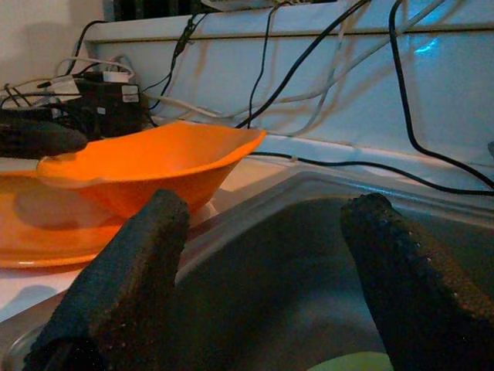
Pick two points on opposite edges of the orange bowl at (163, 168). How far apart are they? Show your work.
Actual span ≈ 14.5 cm
Edge pixels: (41, 180), (237, 161)
Span in the image = √((237 − 41)² + (180 − 161)²) = 197 px
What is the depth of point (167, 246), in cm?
7.9
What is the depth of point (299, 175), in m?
0.458
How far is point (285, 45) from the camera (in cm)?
50.3
